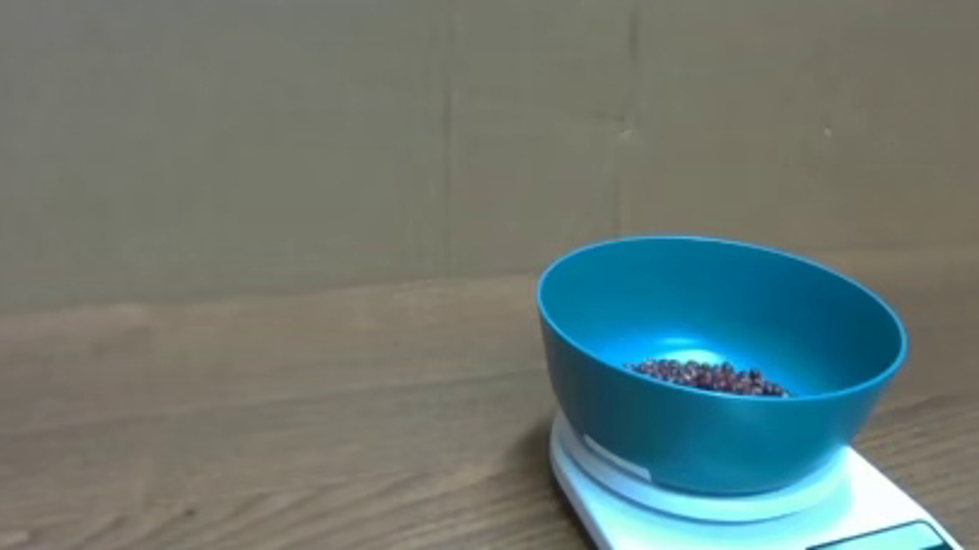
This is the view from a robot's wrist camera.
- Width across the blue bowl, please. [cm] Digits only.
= 15.4
